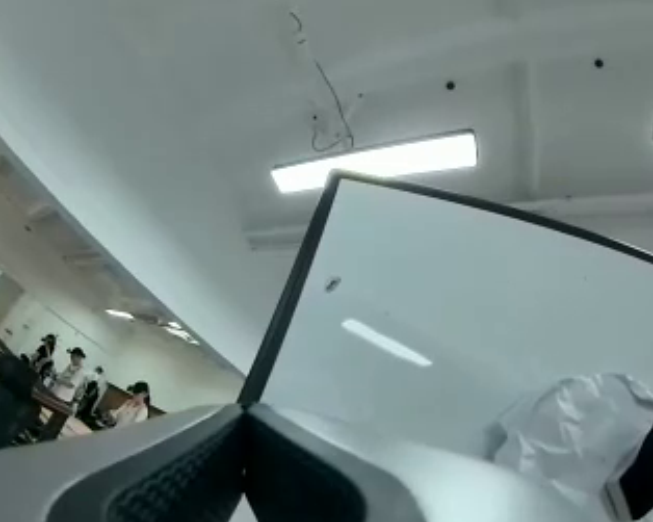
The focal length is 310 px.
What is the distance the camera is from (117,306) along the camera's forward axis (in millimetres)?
4510

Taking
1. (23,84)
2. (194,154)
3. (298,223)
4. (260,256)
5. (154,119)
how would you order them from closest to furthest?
(23,84) → (154,119) → (194,154) → (298,223) → (260,256)

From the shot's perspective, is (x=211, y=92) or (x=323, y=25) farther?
(x=211, y=92)

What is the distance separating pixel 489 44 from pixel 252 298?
399.3 cm

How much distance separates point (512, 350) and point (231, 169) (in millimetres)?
3274

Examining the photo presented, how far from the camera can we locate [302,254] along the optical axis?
0.399 m

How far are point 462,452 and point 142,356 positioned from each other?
5.339 metres

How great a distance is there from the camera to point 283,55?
2.112 metres

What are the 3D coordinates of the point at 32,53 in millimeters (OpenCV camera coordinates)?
(-2265, -1735, 1513)

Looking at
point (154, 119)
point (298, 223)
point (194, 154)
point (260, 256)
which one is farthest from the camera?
point (260, 256)

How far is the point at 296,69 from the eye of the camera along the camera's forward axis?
86.61 inches

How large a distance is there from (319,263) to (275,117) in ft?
8.416

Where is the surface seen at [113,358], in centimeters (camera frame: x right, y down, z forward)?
(-338.6, 166.1, 420.9)

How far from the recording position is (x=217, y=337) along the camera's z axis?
13.253 ft

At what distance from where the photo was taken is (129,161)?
2564 millimetres

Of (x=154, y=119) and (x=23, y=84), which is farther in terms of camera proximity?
(x=154, y=119)

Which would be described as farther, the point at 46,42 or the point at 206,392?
the point at 206,392

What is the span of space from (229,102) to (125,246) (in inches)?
68.75

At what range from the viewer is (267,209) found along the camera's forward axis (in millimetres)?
3582

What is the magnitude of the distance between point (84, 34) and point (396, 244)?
125.49 inches

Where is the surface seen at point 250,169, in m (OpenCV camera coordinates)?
(-0.768, -0.964, 3.129)

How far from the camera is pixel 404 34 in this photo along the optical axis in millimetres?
1928

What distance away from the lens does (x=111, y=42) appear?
2.018 m
